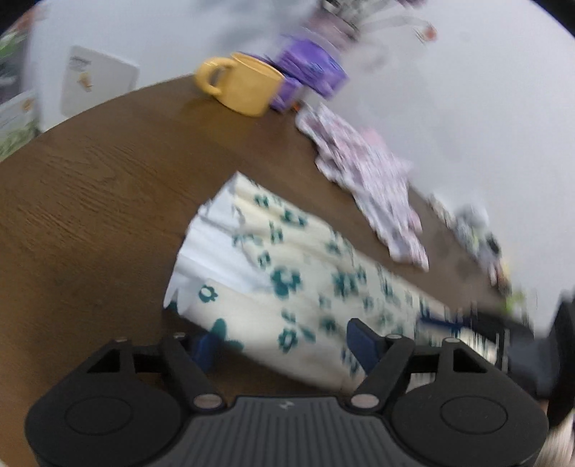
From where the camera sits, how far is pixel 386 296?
25.7 cm

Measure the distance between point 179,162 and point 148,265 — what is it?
0.123 meters

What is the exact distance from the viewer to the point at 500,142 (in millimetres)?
554

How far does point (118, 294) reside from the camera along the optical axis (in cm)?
14.1

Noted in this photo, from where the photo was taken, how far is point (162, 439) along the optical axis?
0.139 ft

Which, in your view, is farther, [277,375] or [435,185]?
[435,185]

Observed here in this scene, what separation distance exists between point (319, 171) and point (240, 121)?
142mm

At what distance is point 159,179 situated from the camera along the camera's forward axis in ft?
0.691

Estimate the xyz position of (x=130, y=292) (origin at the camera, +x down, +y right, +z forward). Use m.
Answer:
(0.021, -0.099, 0.147)

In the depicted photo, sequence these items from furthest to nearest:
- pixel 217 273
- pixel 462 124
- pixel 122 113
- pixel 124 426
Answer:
pixel 462 124, pixel 122 113, pixel 217 273, pixel 124 426

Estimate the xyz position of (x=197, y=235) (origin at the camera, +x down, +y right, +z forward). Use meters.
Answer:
(-0.017, -0.066, 0.186)

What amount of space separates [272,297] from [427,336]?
0.174 meters

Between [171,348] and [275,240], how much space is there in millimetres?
144

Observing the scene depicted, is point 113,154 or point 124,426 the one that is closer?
point 124,426

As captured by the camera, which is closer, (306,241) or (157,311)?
(157,311)

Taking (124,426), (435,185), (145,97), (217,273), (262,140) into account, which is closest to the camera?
(124,426)

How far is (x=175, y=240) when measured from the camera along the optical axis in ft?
0.616

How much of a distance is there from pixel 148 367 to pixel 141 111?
0.992ft

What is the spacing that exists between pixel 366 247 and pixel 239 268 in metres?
0.200

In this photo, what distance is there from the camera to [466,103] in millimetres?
522

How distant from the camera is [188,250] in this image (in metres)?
0.178

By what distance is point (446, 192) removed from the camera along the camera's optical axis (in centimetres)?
71.8

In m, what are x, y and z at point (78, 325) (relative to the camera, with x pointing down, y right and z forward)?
(0.038, -0.120, 0.116)
